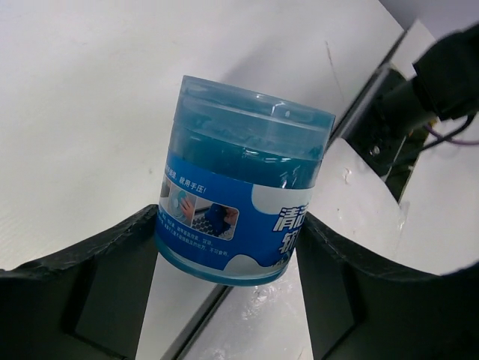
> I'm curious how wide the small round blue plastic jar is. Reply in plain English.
To fit around the small round blue plastic jar, the fingers should spread 2.2 in.
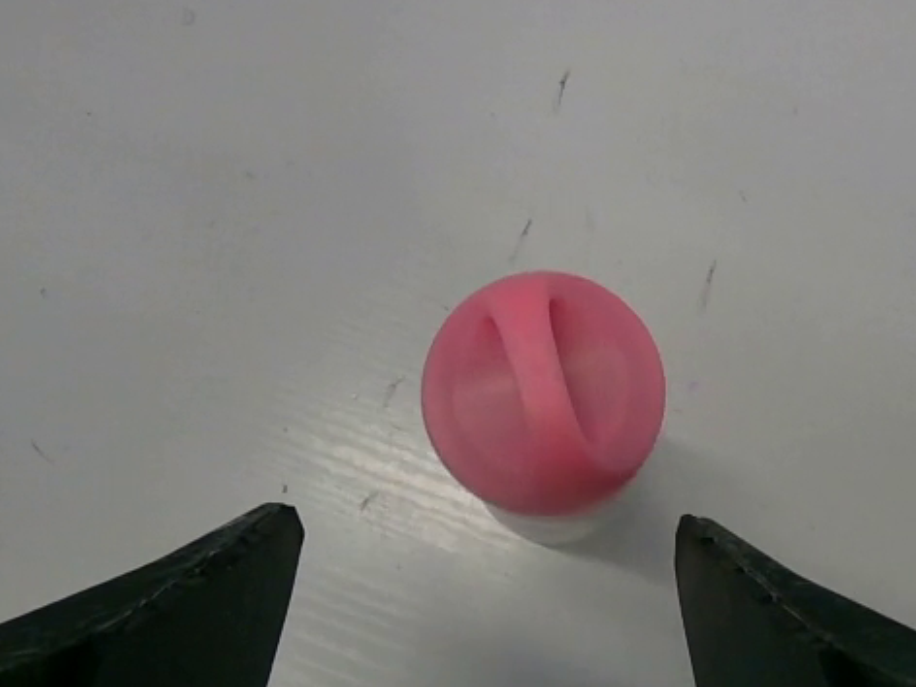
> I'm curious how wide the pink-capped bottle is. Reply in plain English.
To fit around the pink-capped bottle, the fingers should spread 1.6 in.
